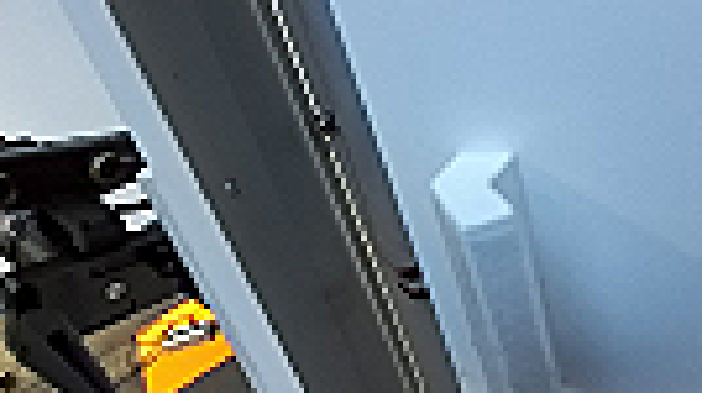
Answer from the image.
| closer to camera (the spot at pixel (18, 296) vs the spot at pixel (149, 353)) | The spot at pixel (18, 296) |
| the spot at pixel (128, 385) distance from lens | 1.78 metres |
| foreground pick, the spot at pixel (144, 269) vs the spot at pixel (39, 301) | The spot at pixel (39, 301) |
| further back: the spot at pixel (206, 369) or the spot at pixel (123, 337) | The spot at pixel (123, 337) |
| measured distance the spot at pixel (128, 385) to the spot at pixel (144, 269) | 1.88 metres |
